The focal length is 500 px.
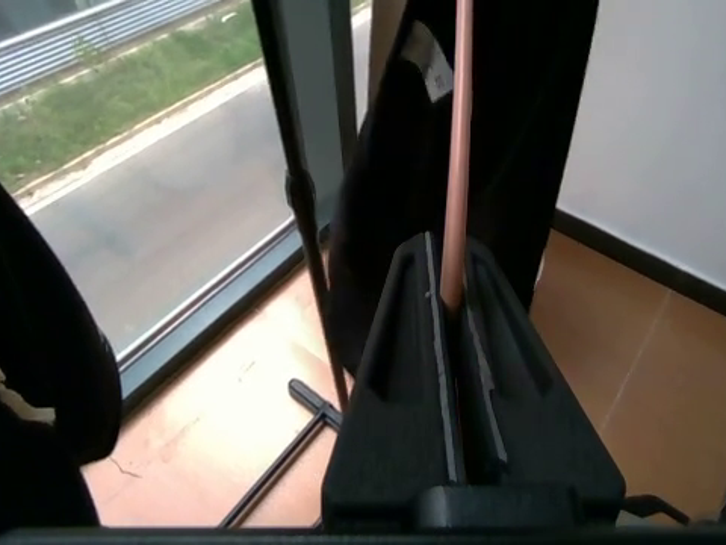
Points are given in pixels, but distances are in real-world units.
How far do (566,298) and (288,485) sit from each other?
0.932m

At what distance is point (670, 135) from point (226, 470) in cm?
133.3

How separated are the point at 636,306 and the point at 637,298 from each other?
30 mm

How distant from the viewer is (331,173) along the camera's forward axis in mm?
1332

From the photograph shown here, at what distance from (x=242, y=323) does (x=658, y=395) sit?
1.155m

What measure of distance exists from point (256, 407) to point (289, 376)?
4.55 inches

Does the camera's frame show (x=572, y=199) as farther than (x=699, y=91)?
Yes

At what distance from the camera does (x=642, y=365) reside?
1.283m

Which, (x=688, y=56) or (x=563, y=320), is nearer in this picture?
(x=688, y=56)

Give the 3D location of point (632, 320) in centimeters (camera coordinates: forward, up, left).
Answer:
(137.3, -14.1, -79.7)

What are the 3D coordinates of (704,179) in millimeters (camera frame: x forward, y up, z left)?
(1137, 232, -848)

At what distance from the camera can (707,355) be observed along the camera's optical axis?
129.3 centimetres

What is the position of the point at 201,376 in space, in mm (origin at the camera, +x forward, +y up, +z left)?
(1328, -273, 421)

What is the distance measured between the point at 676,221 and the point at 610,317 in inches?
12.76

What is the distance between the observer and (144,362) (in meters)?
1.263

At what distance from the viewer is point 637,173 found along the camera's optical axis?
123.7 centimetres

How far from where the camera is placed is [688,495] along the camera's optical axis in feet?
3.514

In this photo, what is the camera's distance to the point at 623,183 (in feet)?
4.206

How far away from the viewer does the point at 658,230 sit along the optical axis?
4.295ft

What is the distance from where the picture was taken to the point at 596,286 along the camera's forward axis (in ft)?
4.763
